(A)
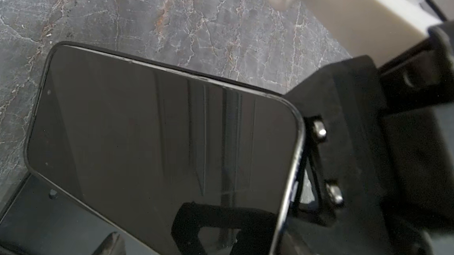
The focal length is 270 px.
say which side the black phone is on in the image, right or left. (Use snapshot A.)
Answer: left
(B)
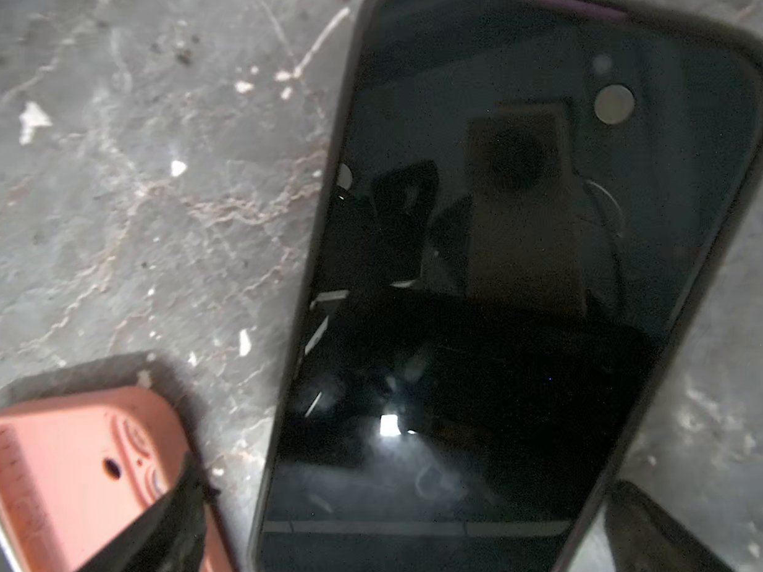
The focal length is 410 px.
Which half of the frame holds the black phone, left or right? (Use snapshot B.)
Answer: right
